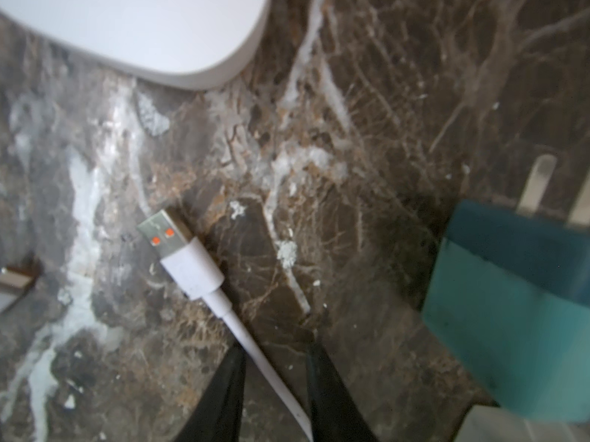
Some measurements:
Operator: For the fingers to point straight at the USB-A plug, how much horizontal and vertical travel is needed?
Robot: Left 0.033 m / up 0.048 m
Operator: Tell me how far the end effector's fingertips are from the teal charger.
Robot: 0.075 m
